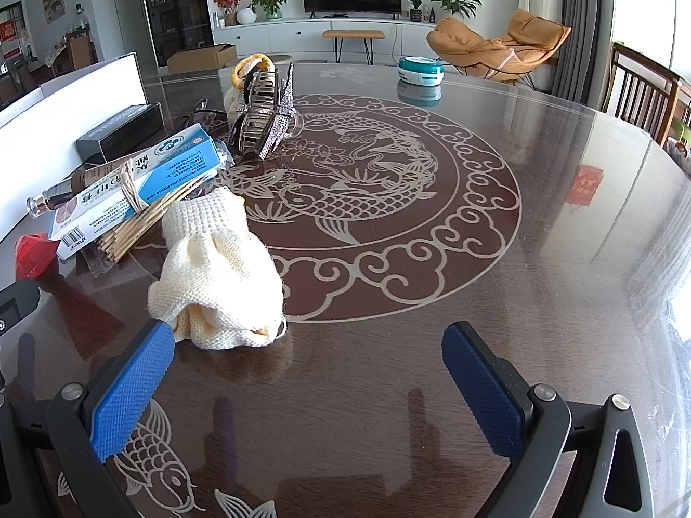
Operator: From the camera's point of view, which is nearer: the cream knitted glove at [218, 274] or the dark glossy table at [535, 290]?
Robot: The cream knitted glove.
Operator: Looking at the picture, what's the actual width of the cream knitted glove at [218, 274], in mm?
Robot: 52 mm.
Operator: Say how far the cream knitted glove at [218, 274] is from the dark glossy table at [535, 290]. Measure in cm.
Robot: 17.8 cm.
